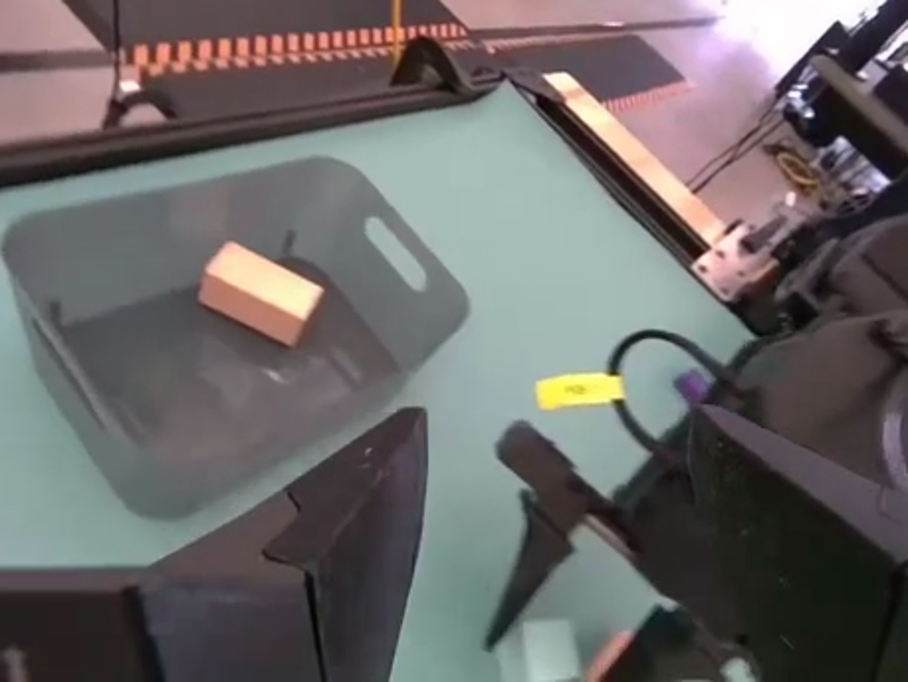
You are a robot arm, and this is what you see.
The physical width of the block at column 256, row 292 comes out to 4 cm.
The block at column 256, row 292 sits 37 cm from the camera.
The longest visible dimension of the block at column 256, row 292 is 6 cm.
